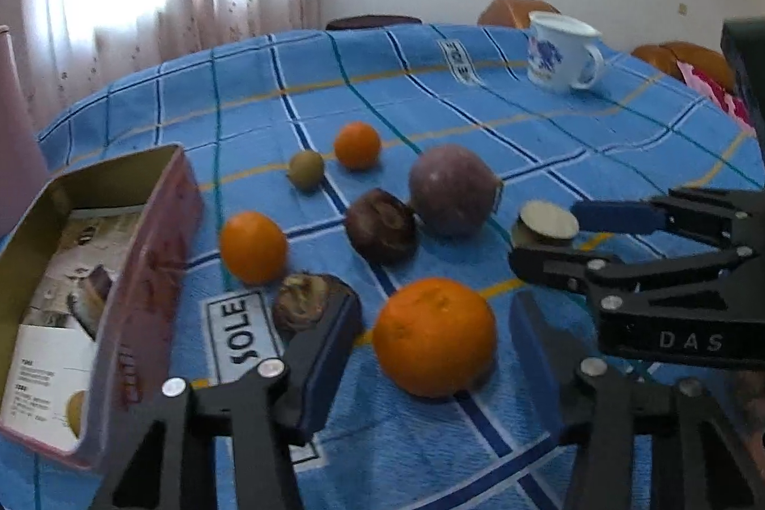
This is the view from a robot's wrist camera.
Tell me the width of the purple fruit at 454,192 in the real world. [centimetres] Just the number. 4.8
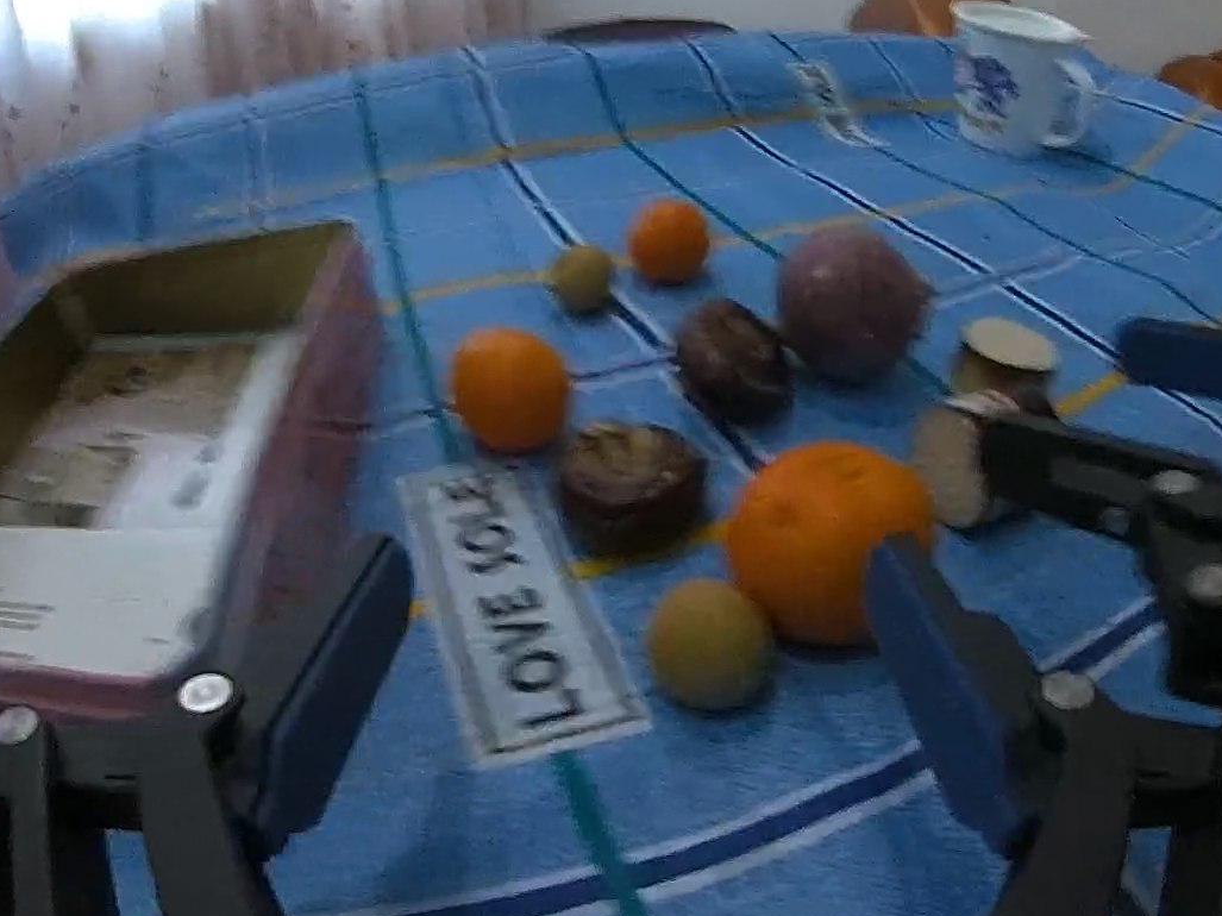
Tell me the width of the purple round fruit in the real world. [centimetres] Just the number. 4.8
